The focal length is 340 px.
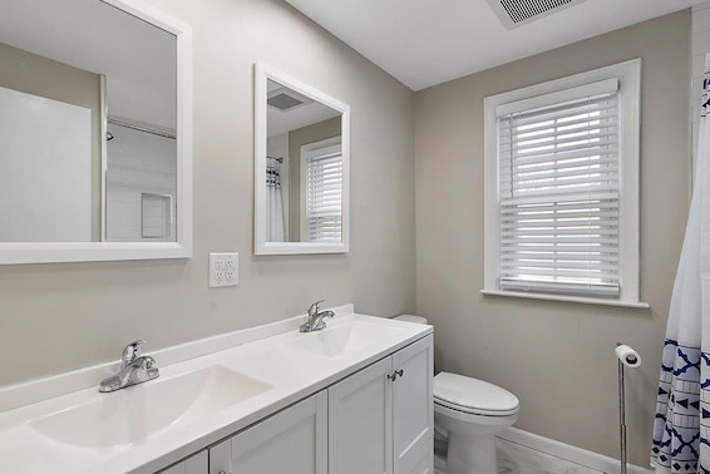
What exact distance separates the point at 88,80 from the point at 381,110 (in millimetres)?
1679

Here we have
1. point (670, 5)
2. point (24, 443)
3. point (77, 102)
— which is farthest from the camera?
point (670, 5)

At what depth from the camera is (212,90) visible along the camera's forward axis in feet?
4.38

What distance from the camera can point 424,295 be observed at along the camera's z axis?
264 cm

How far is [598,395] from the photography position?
2.02 m

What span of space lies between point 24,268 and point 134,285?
0.92 feet

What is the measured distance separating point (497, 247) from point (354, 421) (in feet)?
5.22

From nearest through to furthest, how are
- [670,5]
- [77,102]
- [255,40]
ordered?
[77,102], [255,40], [670,5]

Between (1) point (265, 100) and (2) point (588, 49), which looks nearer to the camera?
(1) point (265, 100)

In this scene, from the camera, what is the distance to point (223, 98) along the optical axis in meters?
1.37

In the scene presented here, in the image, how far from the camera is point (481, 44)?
2.12m

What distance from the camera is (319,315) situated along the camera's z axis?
5.49ft

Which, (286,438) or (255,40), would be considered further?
(255,40)

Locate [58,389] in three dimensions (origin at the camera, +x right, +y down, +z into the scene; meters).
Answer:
(-0.83, 0.43, 0.91)

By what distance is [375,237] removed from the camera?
2262mm

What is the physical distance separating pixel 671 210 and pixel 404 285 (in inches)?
60.2

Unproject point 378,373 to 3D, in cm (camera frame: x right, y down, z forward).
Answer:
(9, 53, 132)

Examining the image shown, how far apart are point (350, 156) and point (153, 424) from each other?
5.23ft

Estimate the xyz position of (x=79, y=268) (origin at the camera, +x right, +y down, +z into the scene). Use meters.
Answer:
(-0.82, 0.10, 0.98)

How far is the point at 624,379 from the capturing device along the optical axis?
1.92 m

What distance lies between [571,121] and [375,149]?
3.84ft

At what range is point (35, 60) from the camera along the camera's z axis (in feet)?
3.06

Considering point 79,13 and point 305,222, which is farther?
point 305,222
